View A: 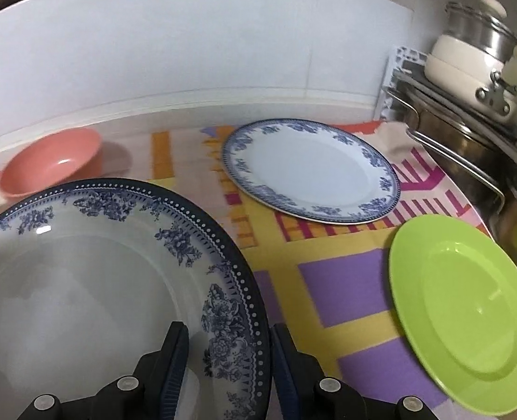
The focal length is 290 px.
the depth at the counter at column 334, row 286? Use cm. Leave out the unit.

21.4

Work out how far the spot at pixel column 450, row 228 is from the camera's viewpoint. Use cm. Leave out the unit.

26.6

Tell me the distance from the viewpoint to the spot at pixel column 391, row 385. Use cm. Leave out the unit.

15.4

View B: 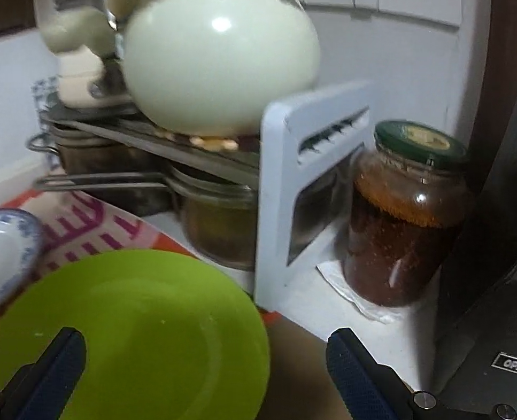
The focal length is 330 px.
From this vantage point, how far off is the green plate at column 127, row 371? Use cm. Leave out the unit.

19.8

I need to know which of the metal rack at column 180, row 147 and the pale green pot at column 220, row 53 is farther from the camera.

metal rack

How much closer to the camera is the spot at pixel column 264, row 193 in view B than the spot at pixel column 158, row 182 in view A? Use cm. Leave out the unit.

10.3

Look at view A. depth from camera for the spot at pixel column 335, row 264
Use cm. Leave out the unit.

23.1

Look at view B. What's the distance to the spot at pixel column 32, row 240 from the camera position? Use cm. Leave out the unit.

29.6

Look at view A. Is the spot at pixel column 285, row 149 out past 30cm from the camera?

Yes.

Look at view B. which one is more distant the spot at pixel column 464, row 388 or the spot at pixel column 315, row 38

spot at pixel column 315, row 38

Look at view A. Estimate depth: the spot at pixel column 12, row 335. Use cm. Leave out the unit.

9.8

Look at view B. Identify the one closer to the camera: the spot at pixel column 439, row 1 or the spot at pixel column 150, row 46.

spot at pixel column 150, row 46

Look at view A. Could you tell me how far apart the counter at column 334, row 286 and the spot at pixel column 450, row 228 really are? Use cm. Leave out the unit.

16.7

